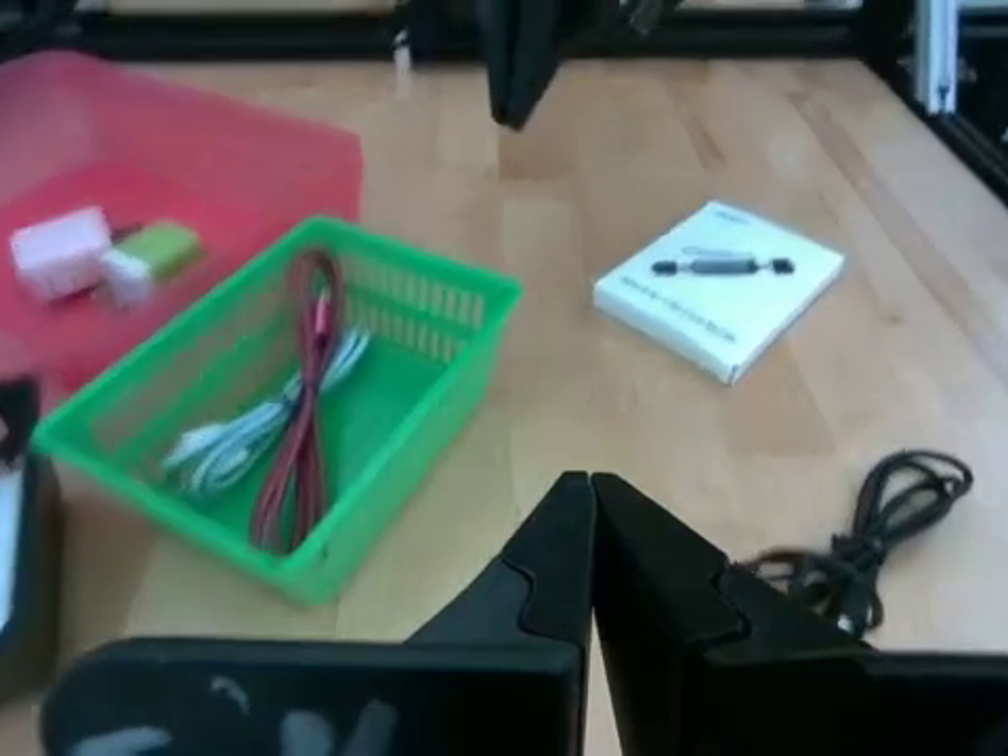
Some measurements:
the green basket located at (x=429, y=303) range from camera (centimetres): 30.9
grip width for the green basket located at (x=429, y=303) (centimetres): 11.5
